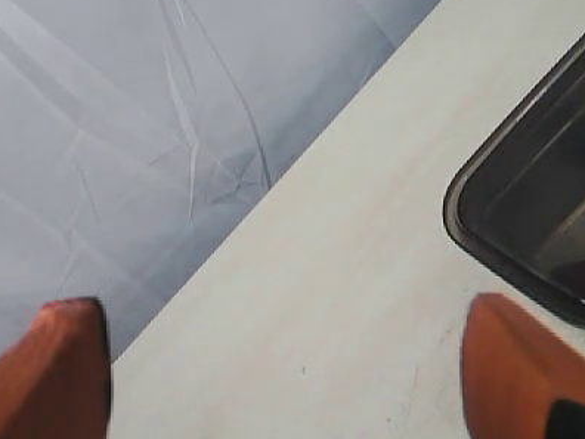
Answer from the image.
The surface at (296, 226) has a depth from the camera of 66 centimetres.
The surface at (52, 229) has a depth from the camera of 72 centimetres.
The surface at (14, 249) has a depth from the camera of 71 centimetres.
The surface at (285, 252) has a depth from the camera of 64 centimetres.
